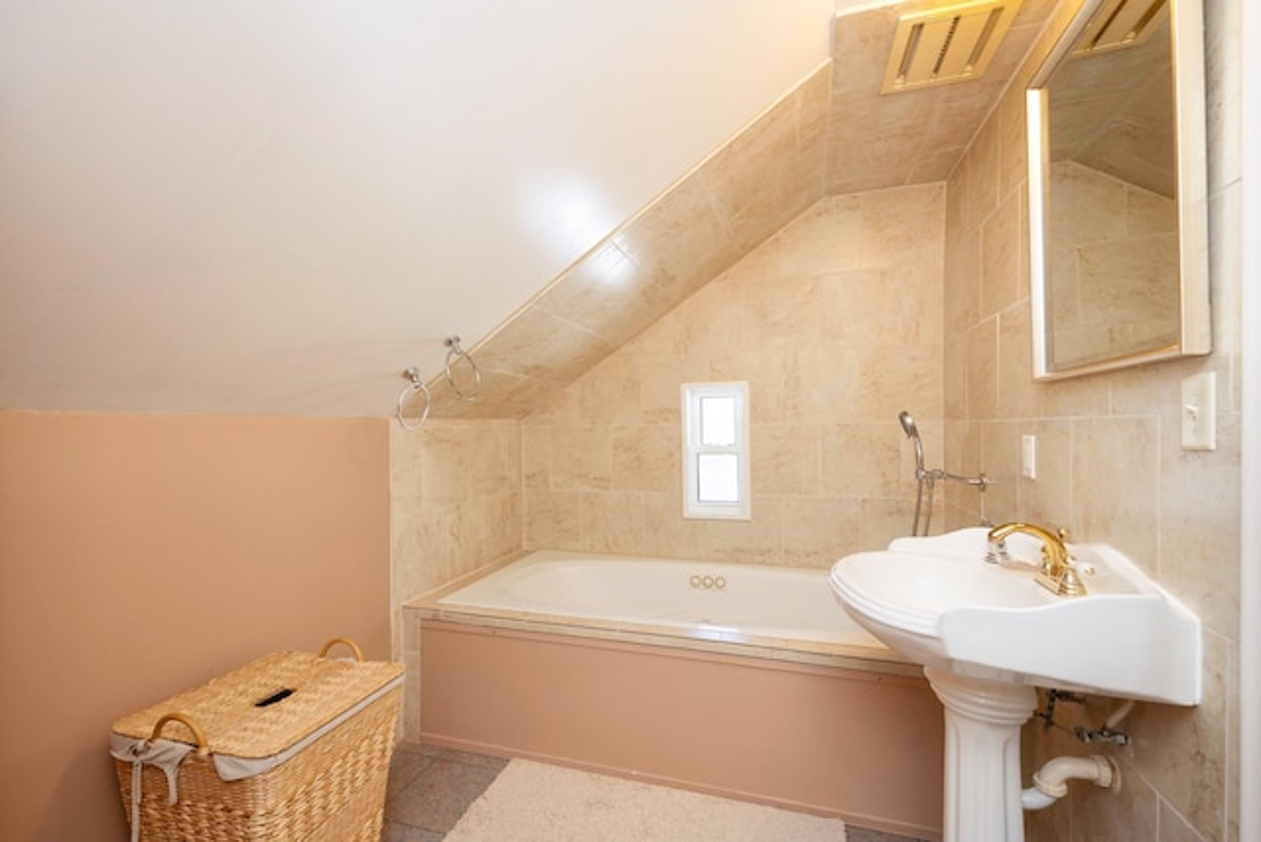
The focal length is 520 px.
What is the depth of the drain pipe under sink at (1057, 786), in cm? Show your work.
Opposite edges: (1020, 796), (1119, 771)
Real size ≈ 21.4 cm
Size in the image = √((1119 - 1020)² + (796 - 771)²) = 102 px
Depth = focal length · real size / size in the image = 520 · 21.4 / 102 = 109.1 cm
